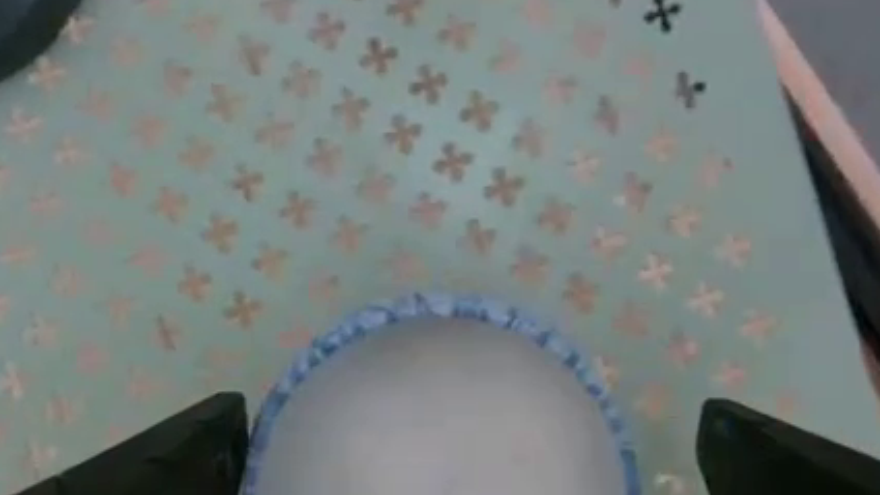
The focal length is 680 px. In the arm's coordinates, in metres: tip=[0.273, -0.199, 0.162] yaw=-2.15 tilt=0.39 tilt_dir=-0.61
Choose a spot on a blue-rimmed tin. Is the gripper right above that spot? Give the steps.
Blue-rimmed tin: at (440, 483)
Going straight down, the gripper lands at: (474, 421)
Gap right in the picture ≈ -0.005 m
Gap up in the picture ≈ -0.010 m
Picture right, in the arm's axes = (cos(yaw), sin(yaw)) = (cos(-2.15), sin(-2.15)) = (-0.547, -0.837)
Picture up, in the arm's axes = (-sin(yaw), cos(yaw)) = (0.837, -0.547)
Move = gap right × picture right + gap up × picture up = -0.005 × (-0.547, -0.837) + (-0.010) × (0.837, -0.547) = (-0.006, 0.010) m
Goal = tip + move = (0.273, -0.199) + (-0.006, 0.010) = (0.267, -0.189) m
Distance to move = √((-0.006)² + 0.010²) = 0.012 m
Lined up (within 0.02 m)? 0.012 < 0.02, so yes
